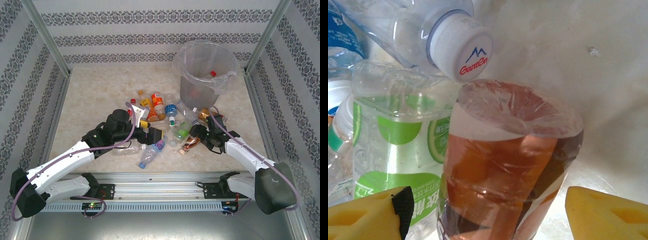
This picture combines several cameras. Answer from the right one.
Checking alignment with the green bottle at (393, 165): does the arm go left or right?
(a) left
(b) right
(a)
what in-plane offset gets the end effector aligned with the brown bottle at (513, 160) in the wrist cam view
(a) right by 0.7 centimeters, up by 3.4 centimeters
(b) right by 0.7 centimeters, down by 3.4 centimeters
(a)
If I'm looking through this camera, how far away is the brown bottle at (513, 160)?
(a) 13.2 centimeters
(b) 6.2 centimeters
(b)
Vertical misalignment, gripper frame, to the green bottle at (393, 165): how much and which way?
up by 0.5 centimeters
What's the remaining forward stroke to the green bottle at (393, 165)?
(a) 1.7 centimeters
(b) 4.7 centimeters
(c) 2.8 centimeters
(a)
